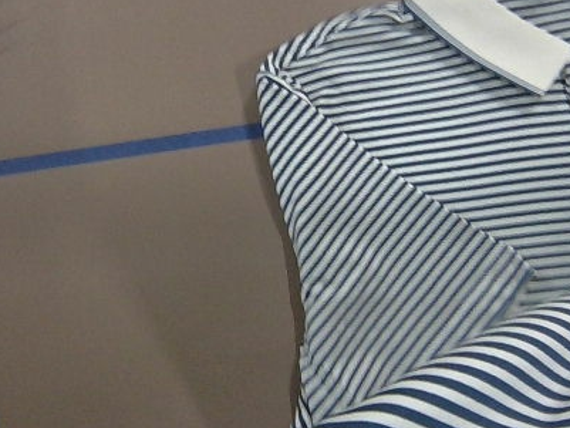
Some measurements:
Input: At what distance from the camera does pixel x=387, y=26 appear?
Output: roughly 40.2 cm
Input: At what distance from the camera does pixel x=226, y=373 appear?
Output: roughly 37.7 cm
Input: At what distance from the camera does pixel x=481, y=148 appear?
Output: roughly 39.0 cm
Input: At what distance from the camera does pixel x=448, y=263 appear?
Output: roughly 38.0 cm
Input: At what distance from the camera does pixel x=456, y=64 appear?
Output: roughly 39.9 cm
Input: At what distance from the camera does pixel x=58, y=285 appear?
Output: roughly 38.5 cm
